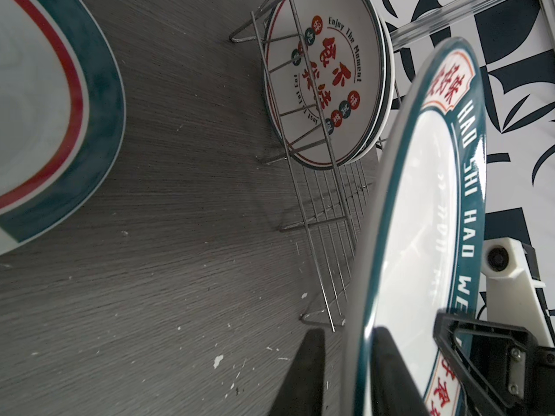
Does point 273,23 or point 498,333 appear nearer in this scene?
point 498,333

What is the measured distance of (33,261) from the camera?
219 mm

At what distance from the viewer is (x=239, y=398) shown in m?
0.307

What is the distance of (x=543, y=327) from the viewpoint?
7.96 inches

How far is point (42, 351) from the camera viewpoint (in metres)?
0.216

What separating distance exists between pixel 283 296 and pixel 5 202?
25.1 cm

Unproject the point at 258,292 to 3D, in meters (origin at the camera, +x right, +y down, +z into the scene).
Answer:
(-0.016, 0.084, 0.343)

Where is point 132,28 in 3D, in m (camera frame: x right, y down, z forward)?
(-0.123, -0.148, 0.282)

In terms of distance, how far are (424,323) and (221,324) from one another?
193 mm

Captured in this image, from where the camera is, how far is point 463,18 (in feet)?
2.024

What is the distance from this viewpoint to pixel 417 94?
0.082 m

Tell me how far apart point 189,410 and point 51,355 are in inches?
4.26

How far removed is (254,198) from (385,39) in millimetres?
214

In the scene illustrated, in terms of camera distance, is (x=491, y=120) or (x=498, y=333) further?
(x=491, y=120)

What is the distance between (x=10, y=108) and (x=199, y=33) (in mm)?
190

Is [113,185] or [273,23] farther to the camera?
[273,23]

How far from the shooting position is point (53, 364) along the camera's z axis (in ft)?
0.718

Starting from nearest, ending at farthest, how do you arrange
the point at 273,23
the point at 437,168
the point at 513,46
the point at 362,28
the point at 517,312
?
the point at 437,168 < the point at 517,312 < the point at 362,28 < the point at 273,23 < the point at 513,46

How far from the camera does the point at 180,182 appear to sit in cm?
29.5

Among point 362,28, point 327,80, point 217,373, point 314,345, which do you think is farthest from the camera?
point 327,80

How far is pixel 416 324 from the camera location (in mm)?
165

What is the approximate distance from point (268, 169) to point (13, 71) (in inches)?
9.01

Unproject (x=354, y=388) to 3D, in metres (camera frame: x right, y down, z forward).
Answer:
(0.019, 0.040, 0.072)
